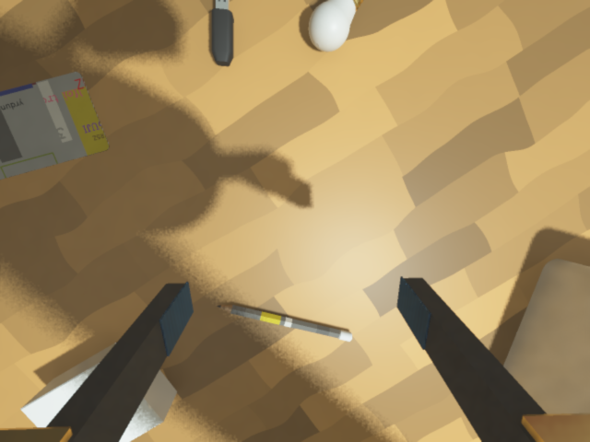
The gripper's remaining advance to be level with the plug seen at (222,33) is 4 in.
Using the gripper's own axes, the move from the fingertips to the card seen at (48,125) is 7 in left, 3 in up and 4 in forward.
Right now, the pencil seen at (287,321) is 4 in from the gripper tips.
Aligning the TCP with the surface at (522,153) requires a shift to the right.
Only counting the approach direction, the bulb seen at (332,23) is forward of the fingertip plane by 4 in.
The forward offset of the surface at (276,401) from the gripper's fingertips along the gripper's axis is 3 in.
